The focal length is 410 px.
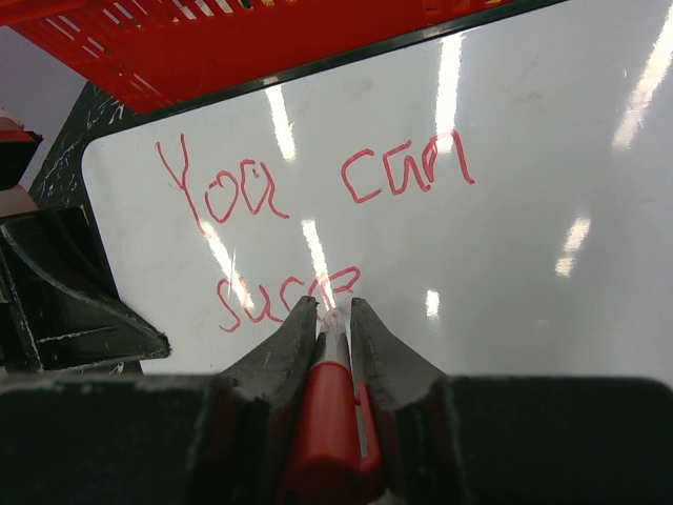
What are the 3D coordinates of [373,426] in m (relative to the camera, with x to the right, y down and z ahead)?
(0.005, 0.027, 0.064)

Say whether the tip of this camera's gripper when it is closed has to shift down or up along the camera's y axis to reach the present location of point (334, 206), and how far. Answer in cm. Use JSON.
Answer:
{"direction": "up", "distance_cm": 4.5}

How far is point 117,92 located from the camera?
391 mm

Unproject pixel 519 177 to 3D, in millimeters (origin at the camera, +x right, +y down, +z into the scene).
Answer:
(77, -34, 176)

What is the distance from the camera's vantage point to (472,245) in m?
0.188

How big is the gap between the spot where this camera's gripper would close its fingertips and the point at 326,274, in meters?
0.069

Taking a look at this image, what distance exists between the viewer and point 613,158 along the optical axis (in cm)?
16.3

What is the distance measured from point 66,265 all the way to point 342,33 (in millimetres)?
226

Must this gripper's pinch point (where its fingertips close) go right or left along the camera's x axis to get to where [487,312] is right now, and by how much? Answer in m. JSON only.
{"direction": "right", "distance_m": 0.070}

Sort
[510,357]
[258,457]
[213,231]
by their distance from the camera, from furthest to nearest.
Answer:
1. [213,231]
2. [510,357]
3. [258,457]

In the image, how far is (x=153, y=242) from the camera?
0.813ft

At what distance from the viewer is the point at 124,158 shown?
0.240 metres

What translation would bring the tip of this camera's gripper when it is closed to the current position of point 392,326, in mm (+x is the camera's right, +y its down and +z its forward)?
(28, 16, 60)

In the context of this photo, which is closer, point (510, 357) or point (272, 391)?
point (272, 391)

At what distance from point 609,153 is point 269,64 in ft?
0.749

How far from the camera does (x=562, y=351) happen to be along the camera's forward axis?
18.3 cm

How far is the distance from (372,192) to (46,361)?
0.756 ft

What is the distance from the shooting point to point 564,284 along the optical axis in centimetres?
17.8

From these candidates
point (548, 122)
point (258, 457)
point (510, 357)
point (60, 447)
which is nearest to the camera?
point (60, 447)

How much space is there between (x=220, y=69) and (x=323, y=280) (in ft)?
0.663

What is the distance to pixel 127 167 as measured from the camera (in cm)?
24.0

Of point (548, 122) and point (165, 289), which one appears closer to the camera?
point (548, 122)

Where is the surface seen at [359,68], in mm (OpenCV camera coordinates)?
(8, -86, 188)

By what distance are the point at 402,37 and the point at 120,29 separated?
22.9 cm

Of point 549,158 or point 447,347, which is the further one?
point 447,347

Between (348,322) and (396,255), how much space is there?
1.78 inches

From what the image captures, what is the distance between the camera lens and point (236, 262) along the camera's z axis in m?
0.234
